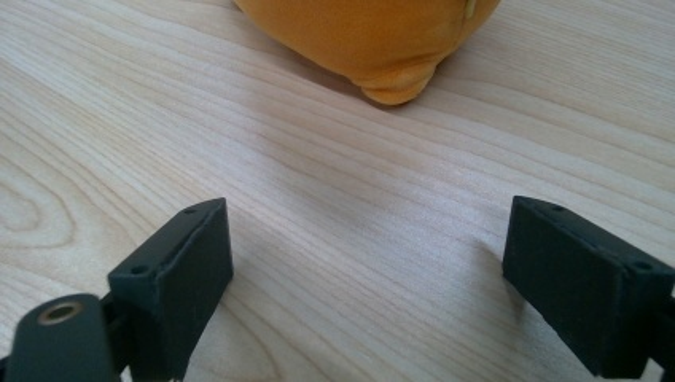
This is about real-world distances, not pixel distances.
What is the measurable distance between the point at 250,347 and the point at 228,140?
7.1 centimetres

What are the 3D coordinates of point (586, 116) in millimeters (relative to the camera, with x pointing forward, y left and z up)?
(131, -95, 28)

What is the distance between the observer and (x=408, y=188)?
0.382 ft

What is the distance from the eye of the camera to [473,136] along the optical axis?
0.127 metres

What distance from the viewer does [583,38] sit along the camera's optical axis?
0.500 ft

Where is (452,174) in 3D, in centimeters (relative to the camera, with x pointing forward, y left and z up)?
(11.9, -4.0, 0.6)

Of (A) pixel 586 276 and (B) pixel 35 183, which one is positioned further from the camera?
(B) pixel 35 183

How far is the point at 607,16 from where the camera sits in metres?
0.159

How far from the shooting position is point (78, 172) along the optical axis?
12.0 centimetres

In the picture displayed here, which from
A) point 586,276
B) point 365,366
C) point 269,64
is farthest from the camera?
point 269,64

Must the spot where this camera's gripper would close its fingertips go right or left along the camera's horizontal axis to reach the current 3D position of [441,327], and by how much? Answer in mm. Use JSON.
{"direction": "right", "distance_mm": 20}

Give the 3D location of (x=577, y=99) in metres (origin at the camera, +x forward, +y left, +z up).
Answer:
(0.135, -0.094, 0.036)

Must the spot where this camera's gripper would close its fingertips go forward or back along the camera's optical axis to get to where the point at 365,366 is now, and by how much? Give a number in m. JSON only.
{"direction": "back", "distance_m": 0.022}

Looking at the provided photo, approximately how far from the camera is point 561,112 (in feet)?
0.434

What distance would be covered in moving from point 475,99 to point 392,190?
0.054 metres

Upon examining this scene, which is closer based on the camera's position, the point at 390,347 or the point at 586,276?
the point at 586,276

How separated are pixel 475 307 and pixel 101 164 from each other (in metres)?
0.132

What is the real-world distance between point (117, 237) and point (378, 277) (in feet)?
0.270

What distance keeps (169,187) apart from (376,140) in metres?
0.074

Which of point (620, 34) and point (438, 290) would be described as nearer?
point (438, 290)

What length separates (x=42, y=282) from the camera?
4.00 inches

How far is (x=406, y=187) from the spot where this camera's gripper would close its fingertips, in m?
0.017

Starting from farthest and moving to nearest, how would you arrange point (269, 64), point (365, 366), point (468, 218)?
point (269, 64) > point (468, 218) > point (365, 366)

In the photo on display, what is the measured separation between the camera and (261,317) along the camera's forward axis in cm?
9.7

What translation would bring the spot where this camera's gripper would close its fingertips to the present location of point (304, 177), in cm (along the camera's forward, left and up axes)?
(0.6, 2.0, 1.1)

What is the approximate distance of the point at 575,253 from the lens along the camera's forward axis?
0.065m

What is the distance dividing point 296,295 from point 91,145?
0.095 metres
